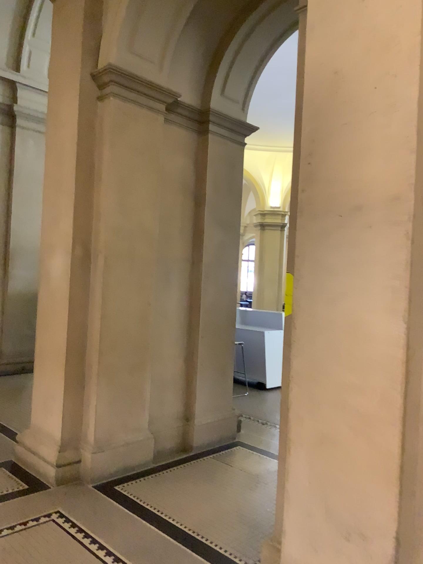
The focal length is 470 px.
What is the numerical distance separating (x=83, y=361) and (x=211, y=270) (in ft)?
4.86

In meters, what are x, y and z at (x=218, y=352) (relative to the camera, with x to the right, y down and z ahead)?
(0.07, 0.76, 4.63)

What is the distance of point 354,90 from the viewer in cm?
201

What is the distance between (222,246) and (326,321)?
8.62 ft

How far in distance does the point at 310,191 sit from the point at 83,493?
8.94 ft

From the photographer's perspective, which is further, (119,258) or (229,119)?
(229,119)

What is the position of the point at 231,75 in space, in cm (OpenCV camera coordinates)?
(20, -193, 450)

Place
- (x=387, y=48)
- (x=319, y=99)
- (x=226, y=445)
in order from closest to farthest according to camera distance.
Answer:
1. (x=387, y=48)
2. (x=319, y=99)
3. (x=226, y=445)

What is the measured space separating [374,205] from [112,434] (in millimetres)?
2818

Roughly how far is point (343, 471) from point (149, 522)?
1652mm

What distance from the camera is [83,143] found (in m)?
3.73

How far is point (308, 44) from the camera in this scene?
223 centimetres

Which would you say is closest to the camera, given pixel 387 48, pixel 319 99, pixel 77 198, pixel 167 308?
pixel 387 48

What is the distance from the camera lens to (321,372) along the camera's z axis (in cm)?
206

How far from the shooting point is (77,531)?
2.90 meters

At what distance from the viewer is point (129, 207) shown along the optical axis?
3801mm

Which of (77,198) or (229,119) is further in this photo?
(229,119)

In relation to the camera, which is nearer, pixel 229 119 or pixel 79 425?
pixel 79 425

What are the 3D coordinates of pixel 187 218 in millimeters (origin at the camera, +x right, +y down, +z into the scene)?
(-223, -550, 4473)

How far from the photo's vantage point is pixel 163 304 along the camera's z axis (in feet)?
13.9

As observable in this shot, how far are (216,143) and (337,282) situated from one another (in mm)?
2874

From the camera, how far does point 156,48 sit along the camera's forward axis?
3.89 meters

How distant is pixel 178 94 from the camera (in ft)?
14.0
